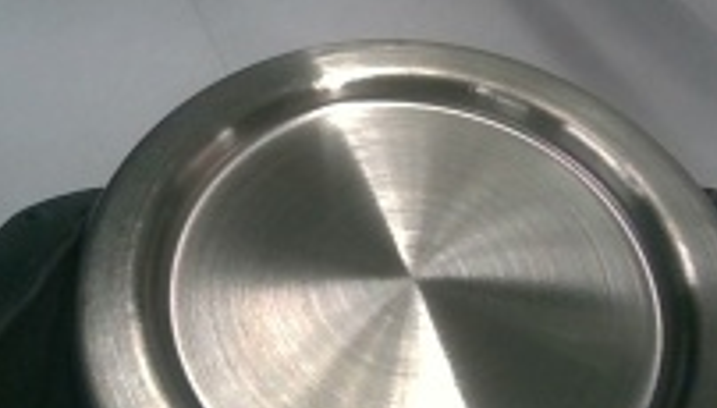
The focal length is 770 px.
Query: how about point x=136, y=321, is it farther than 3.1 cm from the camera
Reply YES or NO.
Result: YES
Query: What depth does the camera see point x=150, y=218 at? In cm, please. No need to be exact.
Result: ~8 cm
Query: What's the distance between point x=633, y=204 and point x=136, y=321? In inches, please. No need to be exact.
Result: ~2 in
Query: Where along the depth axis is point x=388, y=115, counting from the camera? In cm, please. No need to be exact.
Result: ~8 cm
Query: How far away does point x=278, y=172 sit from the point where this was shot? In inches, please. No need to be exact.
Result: ~3 in
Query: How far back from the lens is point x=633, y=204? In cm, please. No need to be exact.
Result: ~8 cm
